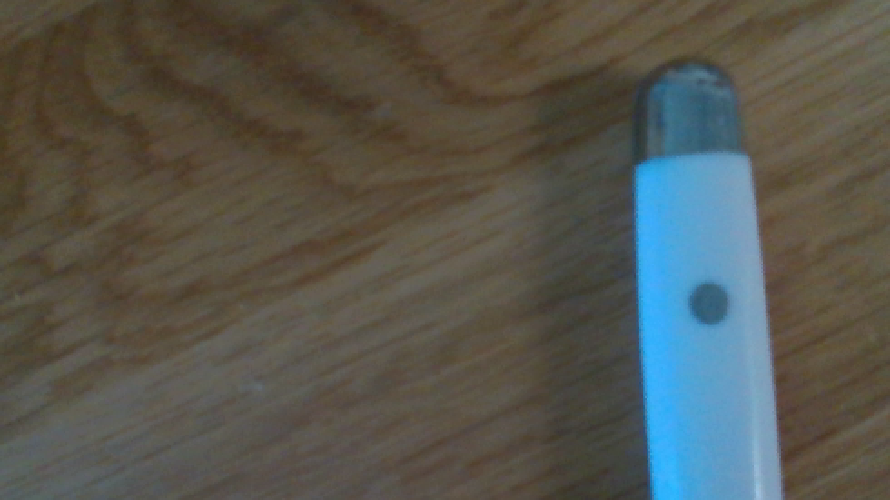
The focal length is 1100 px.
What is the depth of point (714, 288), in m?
0.140
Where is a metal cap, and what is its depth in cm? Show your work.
Position in the image: (692, 113)
Opposite edges: (636, 114), (736, 103)
Apparent size = √((736 - 636)² + (114 - 103)²) = 101 px
Real size ≈ 1.2 cm
Depth = focal length · real size / apparent size = 1100 · 1.2 / 101 = 13.1 cm
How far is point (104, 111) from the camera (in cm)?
16.1
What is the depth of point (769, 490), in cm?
13.7
